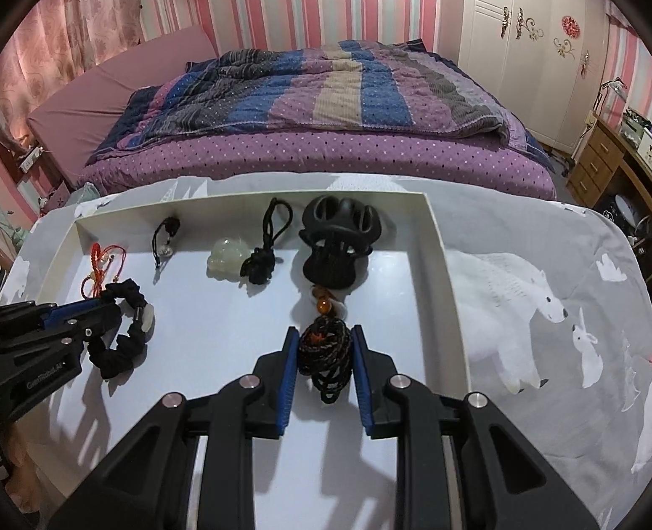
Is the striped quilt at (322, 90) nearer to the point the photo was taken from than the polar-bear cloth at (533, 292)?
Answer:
No
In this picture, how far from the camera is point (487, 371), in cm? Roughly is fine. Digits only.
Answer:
12
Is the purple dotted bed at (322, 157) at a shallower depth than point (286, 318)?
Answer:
No
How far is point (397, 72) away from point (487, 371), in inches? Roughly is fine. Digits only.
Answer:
55
